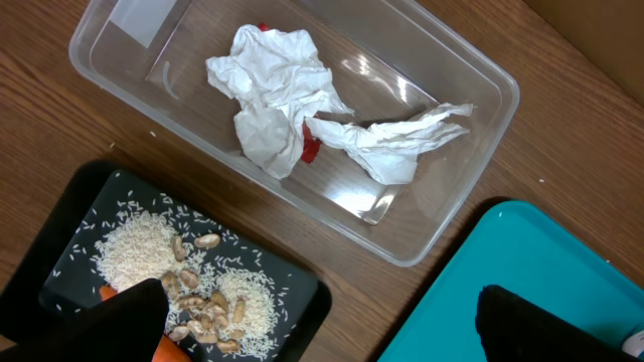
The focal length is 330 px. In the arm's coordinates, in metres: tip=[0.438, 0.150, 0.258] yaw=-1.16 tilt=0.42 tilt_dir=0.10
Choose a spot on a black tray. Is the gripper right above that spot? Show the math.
Black tray: pixel (67, 295)
Spot straight below the gripper: (291, 203)
Gap right in the picture ≈ -0.226 m
Gap up in the picture ≈ -0.097 m
Picture right, in the arm's axes = (cos(yaw), sin(yaw)) = (cos(-1.16), sin(-1.16)) = (0.399, -0.917)
Picture up, in the arm's axes = (-sin(yaw), cos(yaw)) = (0.917, 0.399)
Move = gap right * picture right + gap up * picture up = -0.226 * (0.399, -0.917) + (-0.097) * (0.917, 0.399) = (-0.179, 0.169) m
Goal = tip + move = (0.438, 0.150) + (-0.179, 0.169) = (0.259, 0.319) m
Distance to move = sqrt((-0.179)^2 + 0.169^2) = 0.246 m
Lined up (within 0.02 m)? 0.246 >= 0.02, so no
